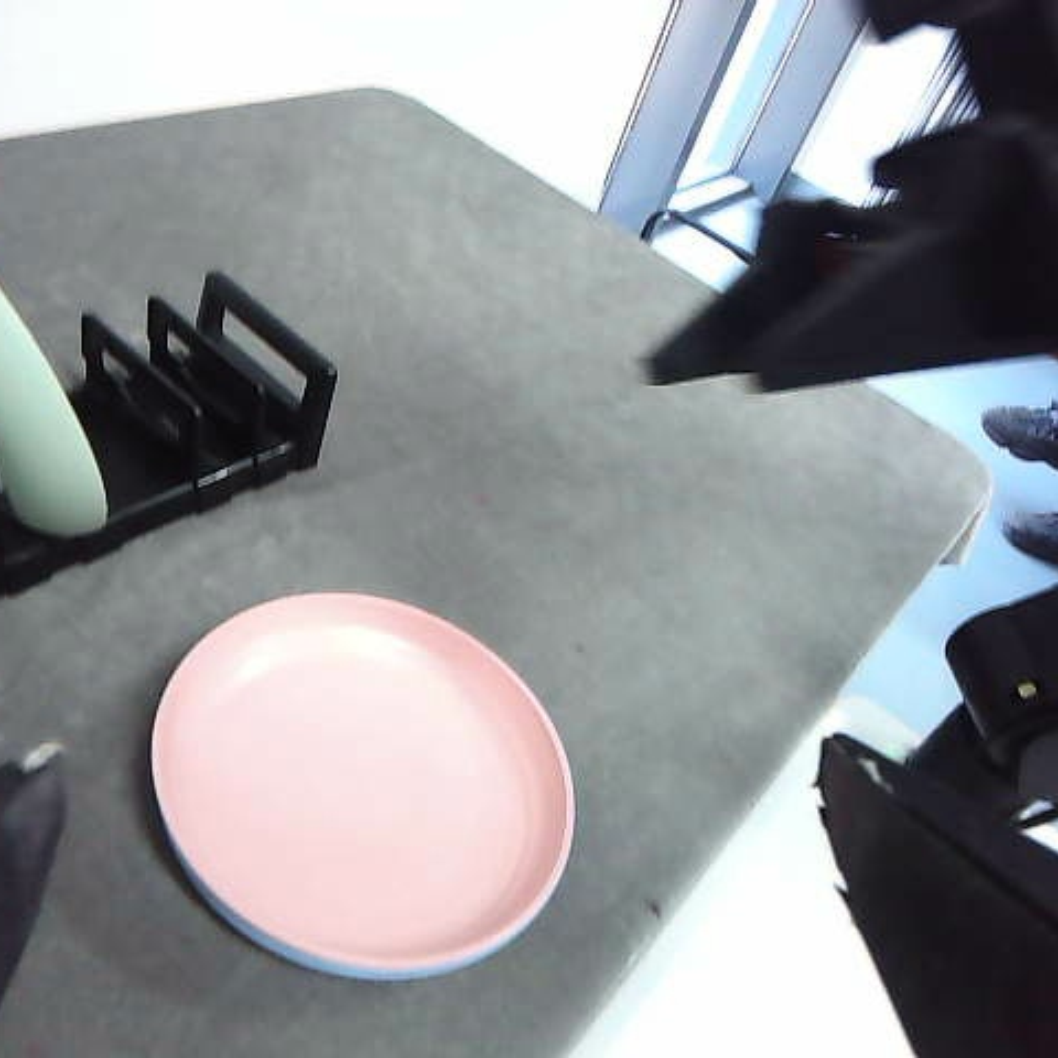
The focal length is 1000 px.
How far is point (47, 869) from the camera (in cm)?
11.9
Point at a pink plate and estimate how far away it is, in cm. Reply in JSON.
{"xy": [366, 794], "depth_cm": 48.7}
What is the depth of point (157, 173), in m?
0.88
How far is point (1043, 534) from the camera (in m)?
2.29
